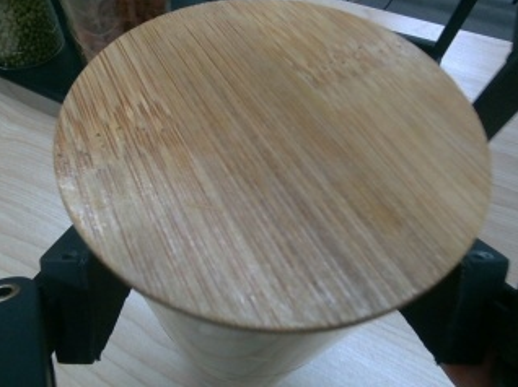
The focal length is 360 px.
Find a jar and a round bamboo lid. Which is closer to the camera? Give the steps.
Jar: at (12, 23), depth ≈ 25.6 cm
Round bamboo lid: at (271, 150), depth ≈ 6.4 cm
Comparison: 6.4 < 25.6
Closer: round bamboo lid
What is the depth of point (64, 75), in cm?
27.9
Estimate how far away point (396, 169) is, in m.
0.062
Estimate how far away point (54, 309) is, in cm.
7.0
